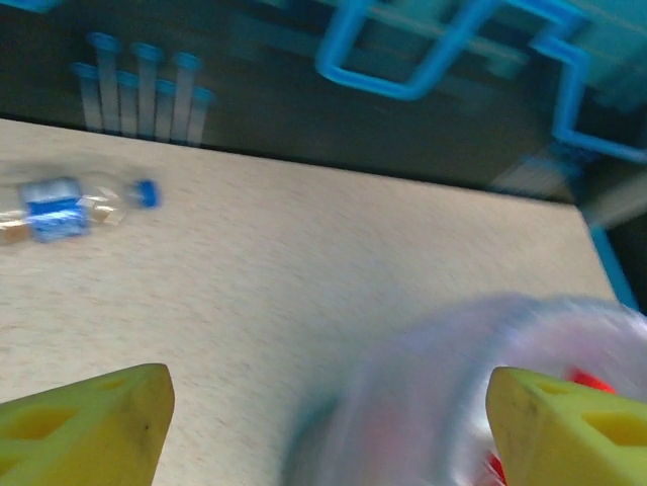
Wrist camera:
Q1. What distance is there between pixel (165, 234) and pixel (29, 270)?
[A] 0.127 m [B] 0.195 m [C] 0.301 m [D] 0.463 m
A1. [A]

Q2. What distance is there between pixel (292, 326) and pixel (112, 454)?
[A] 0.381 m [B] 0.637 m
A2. [A]

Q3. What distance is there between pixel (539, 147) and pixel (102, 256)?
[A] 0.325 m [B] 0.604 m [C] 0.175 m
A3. [B]

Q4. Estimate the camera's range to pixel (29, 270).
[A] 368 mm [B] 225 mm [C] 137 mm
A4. [A]

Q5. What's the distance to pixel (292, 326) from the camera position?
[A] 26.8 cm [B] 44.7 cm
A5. [B]

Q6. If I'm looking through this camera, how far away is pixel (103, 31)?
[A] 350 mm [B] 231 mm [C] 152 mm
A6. [A]

